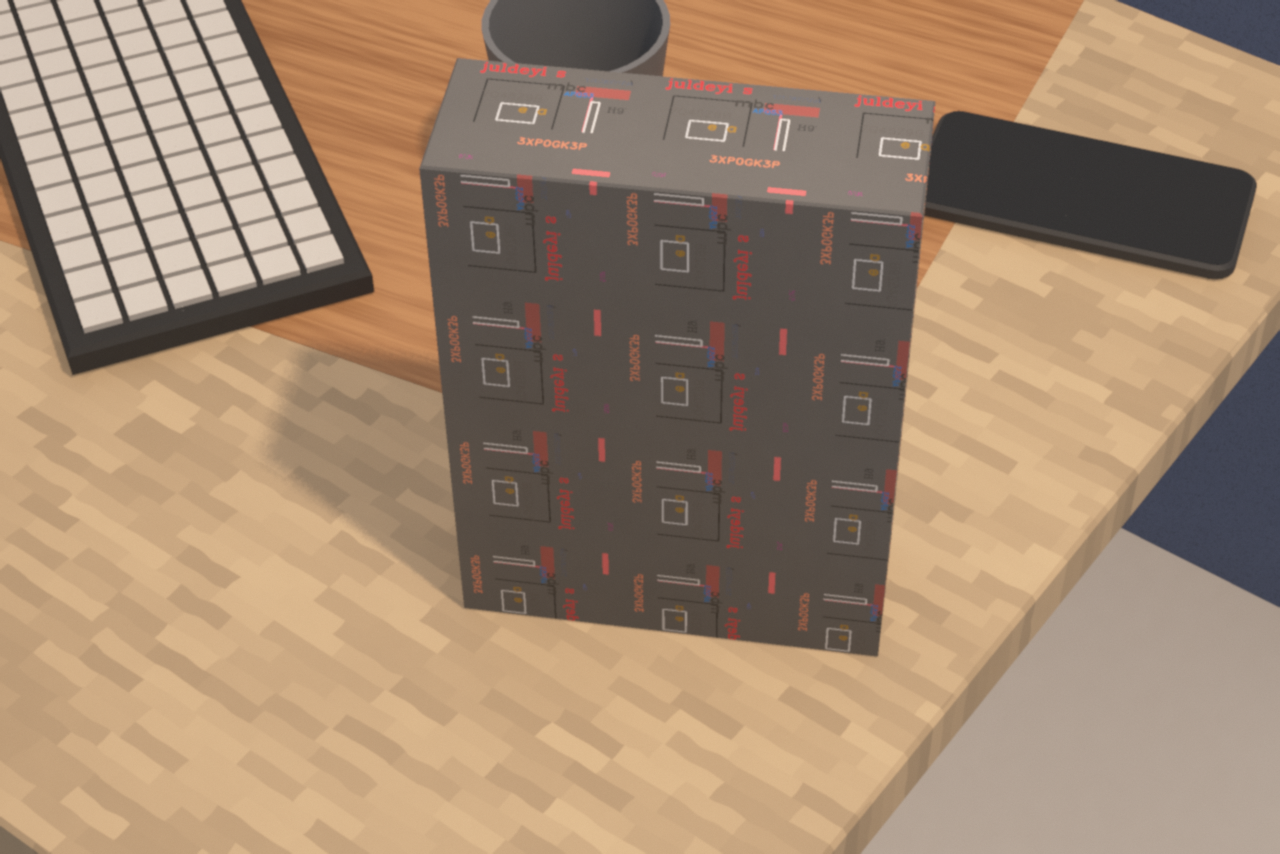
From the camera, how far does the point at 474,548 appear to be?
860 mm

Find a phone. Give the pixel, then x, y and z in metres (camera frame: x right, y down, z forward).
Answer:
[1089, 194], at (0.196, -0.102, 1.033)

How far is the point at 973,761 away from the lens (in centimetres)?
174.9

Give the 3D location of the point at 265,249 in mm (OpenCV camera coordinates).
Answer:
(-159, -75, 1003)

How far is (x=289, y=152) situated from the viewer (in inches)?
41.16

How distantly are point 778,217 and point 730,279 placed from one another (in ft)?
0.102

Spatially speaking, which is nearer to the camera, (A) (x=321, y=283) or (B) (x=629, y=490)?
(B) (x=629, y=490)

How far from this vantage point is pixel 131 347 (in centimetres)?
97.3

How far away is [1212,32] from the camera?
155.2 centimetres

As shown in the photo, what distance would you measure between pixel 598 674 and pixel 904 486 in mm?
150

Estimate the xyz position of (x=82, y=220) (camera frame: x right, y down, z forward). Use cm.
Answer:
(-23.9, -8.9, 101.5)

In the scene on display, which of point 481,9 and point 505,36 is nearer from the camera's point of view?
point 505,36

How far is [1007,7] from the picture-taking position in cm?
114.0

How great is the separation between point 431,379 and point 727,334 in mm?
238

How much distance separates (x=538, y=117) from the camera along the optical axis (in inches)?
29.37

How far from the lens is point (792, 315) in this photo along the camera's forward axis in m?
0.751

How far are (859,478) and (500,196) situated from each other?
0.162 meters

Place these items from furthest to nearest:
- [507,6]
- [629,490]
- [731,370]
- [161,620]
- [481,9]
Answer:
[481,9], [507,6], [161,620], [629,490], [731,370]
